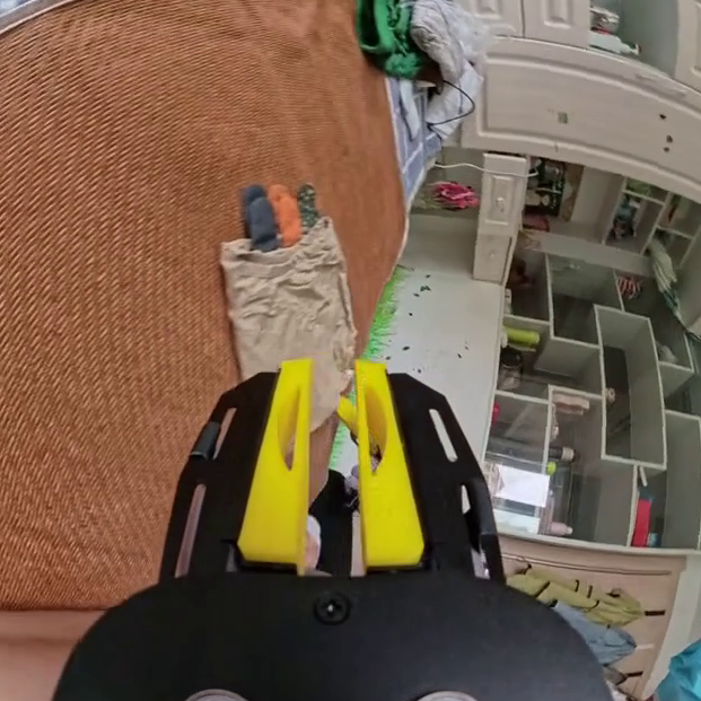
Input: Which is the closer of the two, the spot at (x=199, y=322) or the spot at (x=555, y=342)?
Output: The spot at (x=199, y=322), it seems.
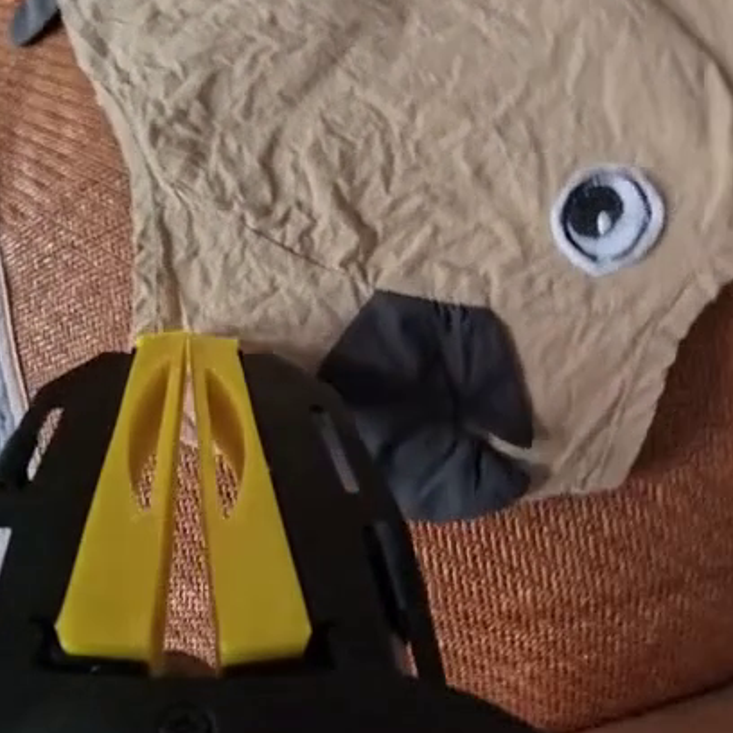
Input: Which is the closer of the two, the spot at (x=473, y=687) or the spot at (x=11, y=385)?
Output: The spot at (x=473, y=687), it seems.
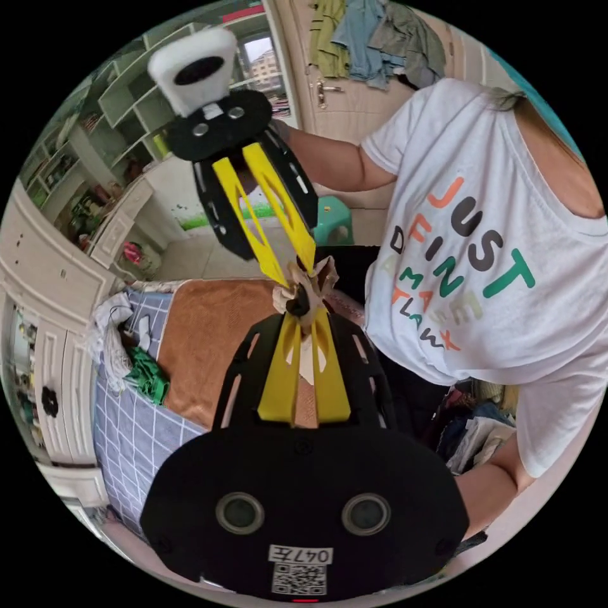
Input: Which is the closer of the two, the spot at (x=199, y=299) or the spot at (x=206, y=394)?
Output: The spot at (x=206, y=394), it seems.
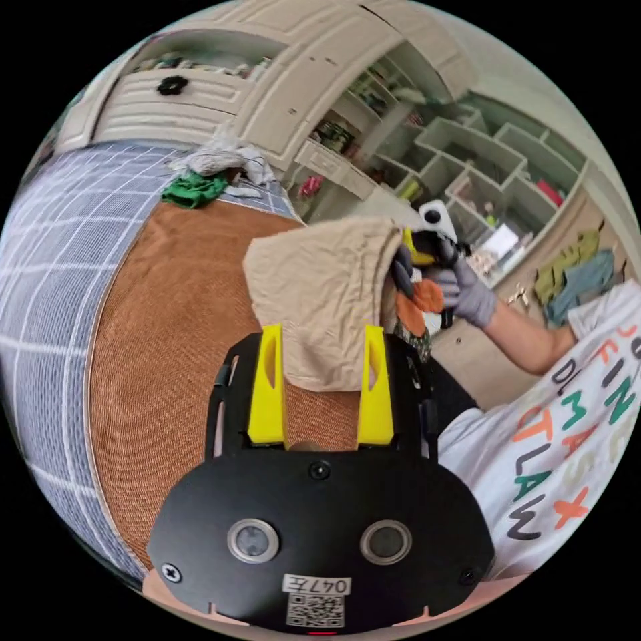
Input: Which is the closer of the two, the spot at (x=282, y=191) or the spot at (x=306, y=184)?
Output: The spot at (x=282, y=191), it seems.
